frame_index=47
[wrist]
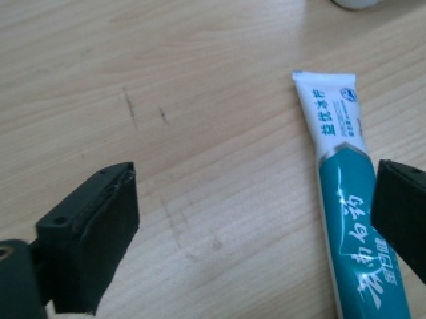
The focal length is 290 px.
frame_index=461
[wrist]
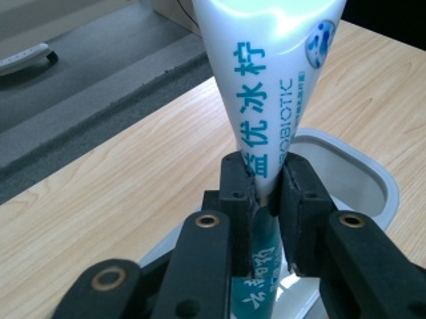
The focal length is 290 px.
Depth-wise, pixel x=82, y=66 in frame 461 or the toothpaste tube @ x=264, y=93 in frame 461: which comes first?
the toothpaste tube @ x=264, y=93 in frame 461

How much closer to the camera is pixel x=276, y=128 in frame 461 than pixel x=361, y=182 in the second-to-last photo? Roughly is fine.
0.08 m

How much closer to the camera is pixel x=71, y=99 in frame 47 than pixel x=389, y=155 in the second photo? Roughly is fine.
0.06 m

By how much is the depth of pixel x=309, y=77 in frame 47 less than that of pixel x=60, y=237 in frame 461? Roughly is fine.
0.09 m

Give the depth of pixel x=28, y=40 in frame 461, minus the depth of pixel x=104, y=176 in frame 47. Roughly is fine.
1.02 m

